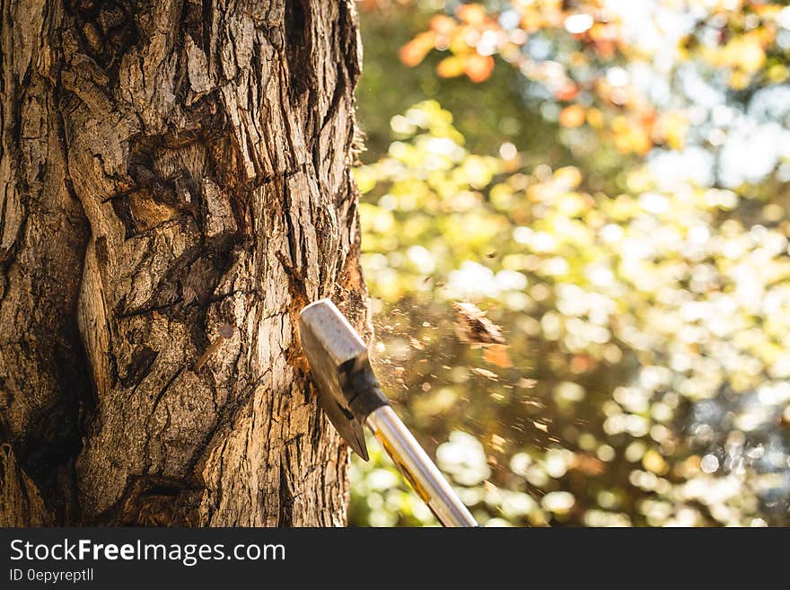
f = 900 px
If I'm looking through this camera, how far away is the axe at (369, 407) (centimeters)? Roughly 95.2cm.
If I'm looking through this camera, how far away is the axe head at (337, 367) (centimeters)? Roughly 93.6cm.
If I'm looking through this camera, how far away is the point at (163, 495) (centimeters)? Roughly 95.9cm.
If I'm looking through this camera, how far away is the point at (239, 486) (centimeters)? Roughly 98.8cm.
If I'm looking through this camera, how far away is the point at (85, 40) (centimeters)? Roughly 96.3cm.
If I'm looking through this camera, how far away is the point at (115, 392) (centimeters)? Roughly 97.0cm.
